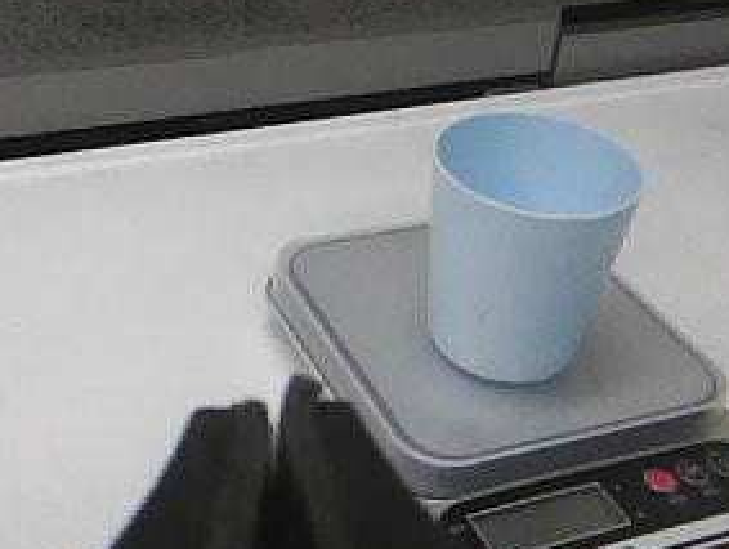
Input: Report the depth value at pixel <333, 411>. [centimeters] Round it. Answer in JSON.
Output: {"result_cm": 12}
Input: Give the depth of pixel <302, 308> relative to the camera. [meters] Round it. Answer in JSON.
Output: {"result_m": 0.51}
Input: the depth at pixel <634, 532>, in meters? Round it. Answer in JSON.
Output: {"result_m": 0.45}
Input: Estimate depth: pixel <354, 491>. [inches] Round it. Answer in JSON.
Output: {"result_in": 4}
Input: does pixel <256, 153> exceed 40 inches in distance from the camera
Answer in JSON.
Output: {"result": false}
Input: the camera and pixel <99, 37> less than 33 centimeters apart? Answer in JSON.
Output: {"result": false}
